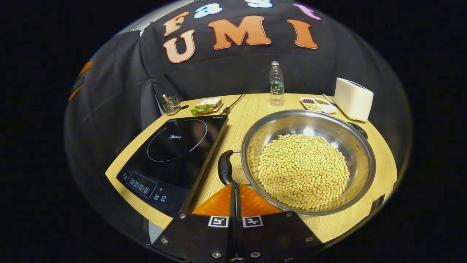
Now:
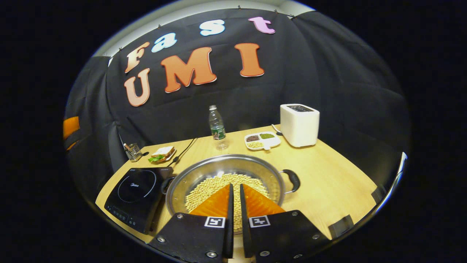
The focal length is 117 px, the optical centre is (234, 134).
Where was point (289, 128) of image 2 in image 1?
[346, 99]
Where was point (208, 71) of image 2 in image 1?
[262, 34]
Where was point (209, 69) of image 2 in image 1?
[263, 33]
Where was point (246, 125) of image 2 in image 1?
[298, 90]
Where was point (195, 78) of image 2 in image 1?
[247, 39]
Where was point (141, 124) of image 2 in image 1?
[181, 80]
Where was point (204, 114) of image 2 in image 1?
[255, 73]
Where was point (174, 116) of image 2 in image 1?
[222, 72]
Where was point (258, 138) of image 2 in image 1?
[314, 102]
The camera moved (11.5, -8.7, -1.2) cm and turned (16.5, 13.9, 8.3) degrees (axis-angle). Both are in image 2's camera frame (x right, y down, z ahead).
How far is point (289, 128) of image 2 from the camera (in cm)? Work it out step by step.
In image 1: (346, 99)
Lens distortion: too large to triangulate
Depth by eye ≈ 43.5 cm
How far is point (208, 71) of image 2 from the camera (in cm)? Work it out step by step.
In image 1: (262, 34)
Lens distortion: too large to triangulate
Depth by eye ≈ 62.2 cm
